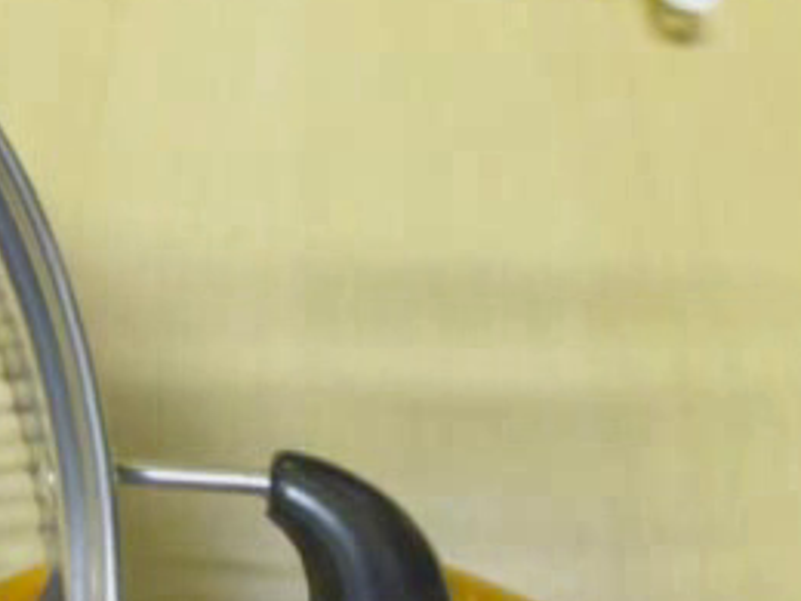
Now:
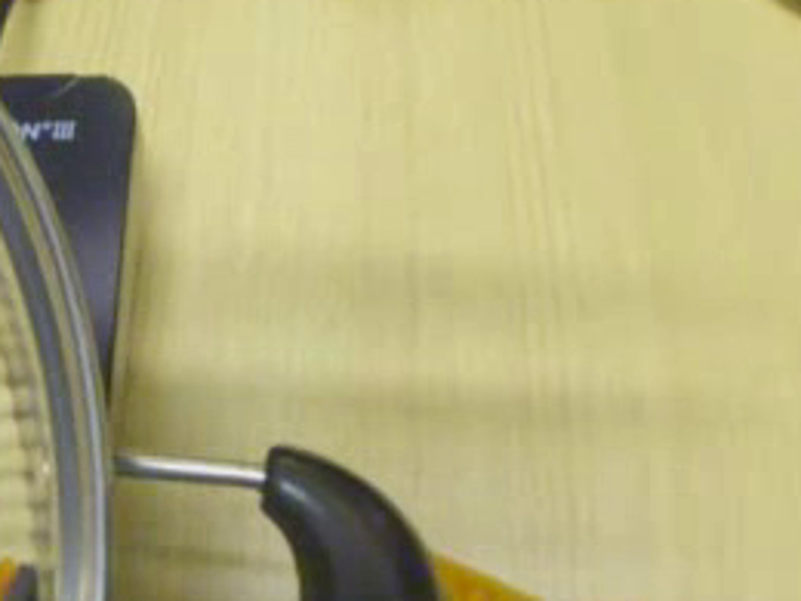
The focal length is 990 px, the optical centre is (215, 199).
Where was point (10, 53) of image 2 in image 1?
out of view
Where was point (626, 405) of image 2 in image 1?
[260, 322]
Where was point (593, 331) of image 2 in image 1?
[237, 257]
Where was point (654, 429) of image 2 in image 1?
[283, 344]
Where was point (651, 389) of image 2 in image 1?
[285, 308]
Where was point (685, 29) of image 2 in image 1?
out of view
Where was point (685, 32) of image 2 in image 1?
out of view
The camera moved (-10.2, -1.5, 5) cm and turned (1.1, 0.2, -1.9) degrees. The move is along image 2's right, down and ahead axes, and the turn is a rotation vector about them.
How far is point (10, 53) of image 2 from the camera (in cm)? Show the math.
Same point in image 1: out of view, so can't triangulate
Estimated depth ≈ 34.2 cm
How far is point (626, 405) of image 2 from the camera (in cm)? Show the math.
Same point in image 1: (260, 322)
Lens distortion: too large to triangulate
Estimated depth ≈ 25.2 cm
